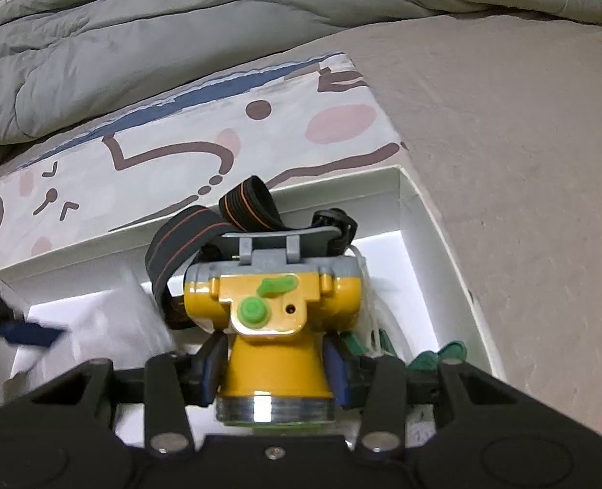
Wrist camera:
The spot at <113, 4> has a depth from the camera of 49 cm.
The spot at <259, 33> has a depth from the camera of 47 cm.
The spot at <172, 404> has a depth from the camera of 7 cm.
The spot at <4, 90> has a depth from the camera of 45 cm.
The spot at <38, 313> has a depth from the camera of 24 cm.
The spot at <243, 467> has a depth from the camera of 5 cm.
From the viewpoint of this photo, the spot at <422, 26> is 47 cm away.
